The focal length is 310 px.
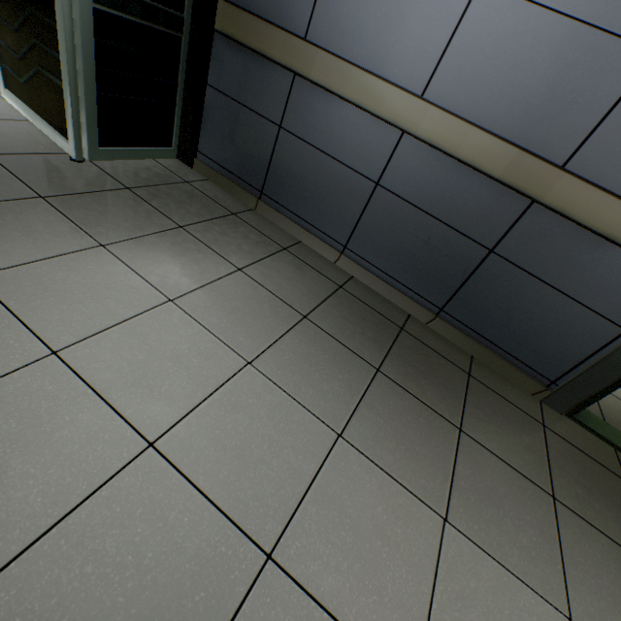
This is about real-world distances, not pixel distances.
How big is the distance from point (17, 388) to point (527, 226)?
2.37 m

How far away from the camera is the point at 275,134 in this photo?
2225mm

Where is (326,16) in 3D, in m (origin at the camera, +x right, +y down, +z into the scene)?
(0.09, -1.69, 1.79)

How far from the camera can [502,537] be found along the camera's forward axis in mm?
1237

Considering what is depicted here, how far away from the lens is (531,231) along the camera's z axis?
173 cm

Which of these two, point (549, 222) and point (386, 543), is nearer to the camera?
point (386, 543)

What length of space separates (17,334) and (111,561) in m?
0.84

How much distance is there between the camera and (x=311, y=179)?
2.22 metres

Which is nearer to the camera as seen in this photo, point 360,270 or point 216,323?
point 216,323

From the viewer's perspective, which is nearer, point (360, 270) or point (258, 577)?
point (258, 577)

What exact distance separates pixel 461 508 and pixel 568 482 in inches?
31.1

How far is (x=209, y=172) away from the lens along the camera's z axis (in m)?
2.62

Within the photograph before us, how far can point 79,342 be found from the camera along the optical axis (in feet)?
3.87

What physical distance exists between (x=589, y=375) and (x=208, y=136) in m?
3.14

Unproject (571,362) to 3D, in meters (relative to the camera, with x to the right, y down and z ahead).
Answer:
(1.59, 0.32, 1.89)

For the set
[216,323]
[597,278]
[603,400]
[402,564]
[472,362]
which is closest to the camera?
[402,564]

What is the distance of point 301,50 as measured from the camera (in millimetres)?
1868

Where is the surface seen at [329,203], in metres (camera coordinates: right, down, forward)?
(0.14, -0.77, 2.23)

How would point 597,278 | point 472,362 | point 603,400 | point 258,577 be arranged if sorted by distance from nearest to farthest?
point 258,577 → point 597,278 → point 472,362 → point 603,400

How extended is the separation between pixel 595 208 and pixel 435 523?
5.36ft

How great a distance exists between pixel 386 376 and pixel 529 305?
39.9 inches

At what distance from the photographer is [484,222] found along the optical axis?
1817 mm

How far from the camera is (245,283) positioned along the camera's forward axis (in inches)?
71.3
